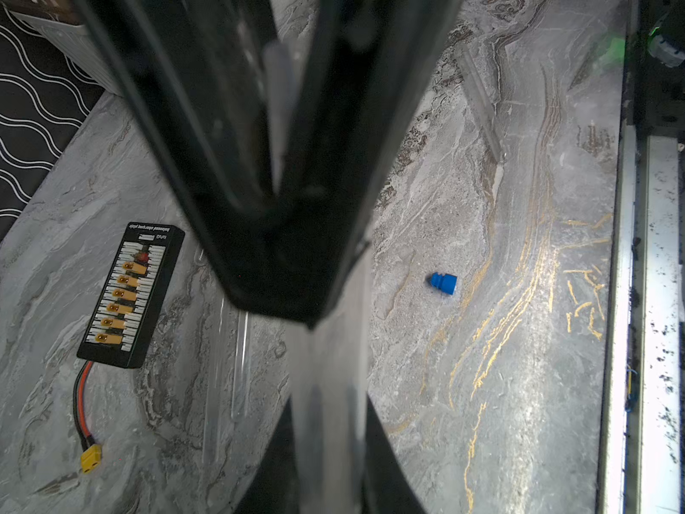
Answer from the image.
Question: Tell me if point (53, 165) is beyond 100 centimetres from the camera.
Answer: no

Question: Depth of point (117, 350) from the viewer?
Answer: 28.5 centimetres

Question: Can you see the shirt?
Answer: no

Question: How far away from the viewer does the black board sit?
Answer: 30.2 centimetres

